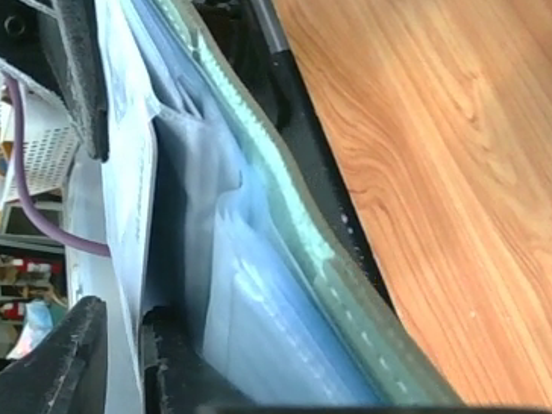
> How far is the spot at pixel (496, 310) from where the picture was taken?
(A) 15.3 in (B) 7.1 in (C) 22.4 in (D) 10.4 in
(D) 10.4 in
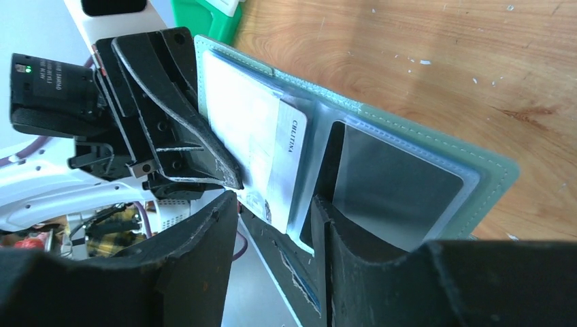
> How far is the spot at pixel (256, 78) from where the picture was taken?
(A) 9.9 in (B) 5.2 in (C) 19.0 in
(B) 5.2 in
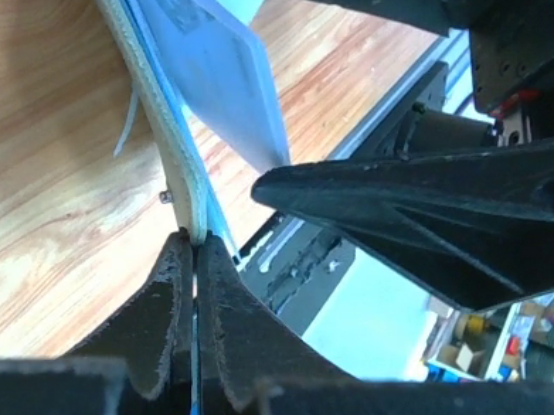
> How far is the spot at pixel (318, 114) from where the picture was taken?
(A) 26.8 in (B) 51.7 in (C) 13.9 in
(C) 13.9 in
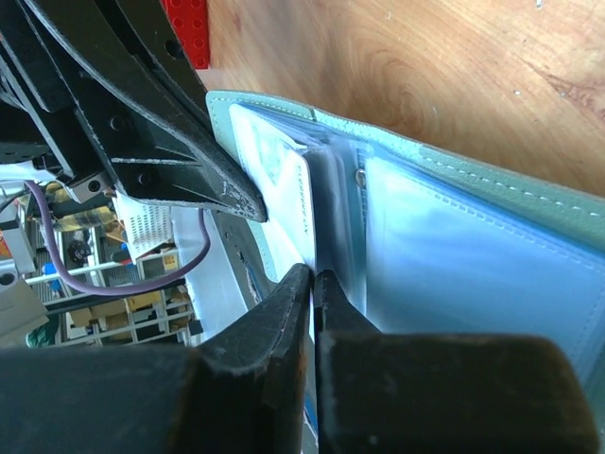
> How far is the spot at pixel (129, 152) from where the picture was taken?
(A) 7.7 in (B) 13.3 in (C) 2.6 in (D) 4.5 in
(A) 7.7 in
